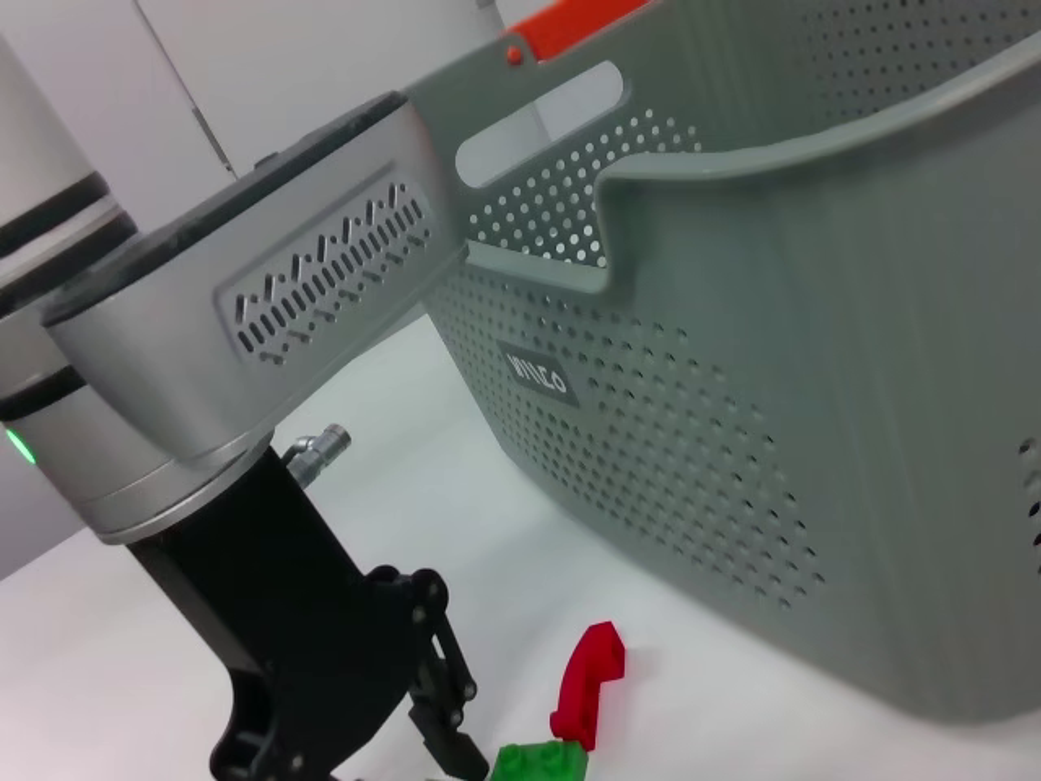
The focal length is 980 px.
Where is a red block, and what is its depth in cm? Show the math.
Position in the image: (597, 659)
Edges: (567, 739), (612, 626)
Apparent span = √((612 − 567)² + (739 − 626)²) = 122 px
Physical span ≈ 4.6 cm
Distance = focal length × physical span ÷ apparent span = 980 × 4.6 ÷ 122 = 37.0 cm
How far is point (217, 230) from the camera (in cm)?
23.3
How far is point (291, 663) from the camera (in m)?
0.27
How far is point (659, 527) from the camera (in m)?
0.37
